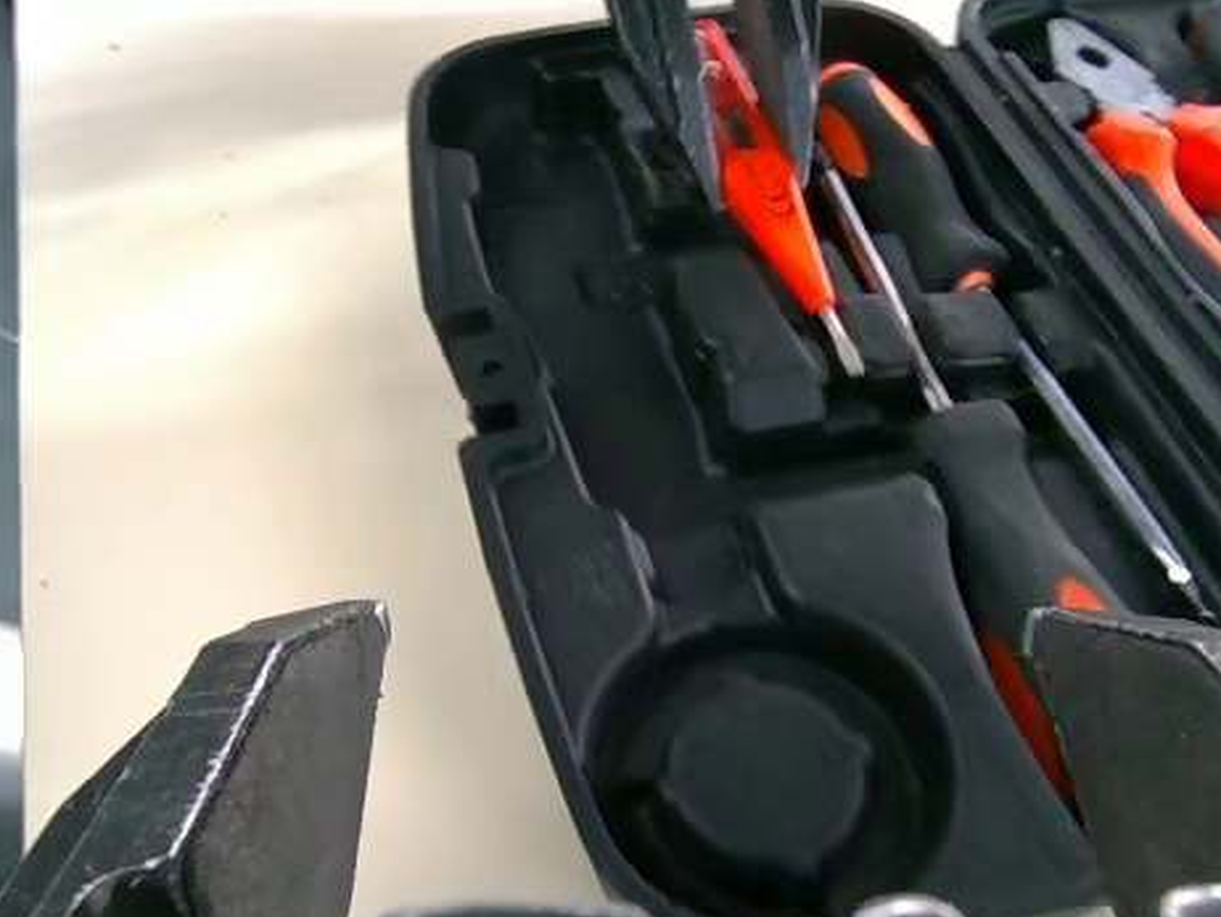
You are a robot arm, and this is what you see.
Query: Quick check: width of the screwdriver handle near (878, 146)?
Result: Roughly 2 cm.
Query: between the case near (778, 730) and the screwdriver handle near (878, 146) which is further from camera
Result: The screwdriver handle.
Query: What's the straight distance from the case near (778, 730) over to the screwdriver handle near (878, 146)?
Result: Roughly 15 cm.
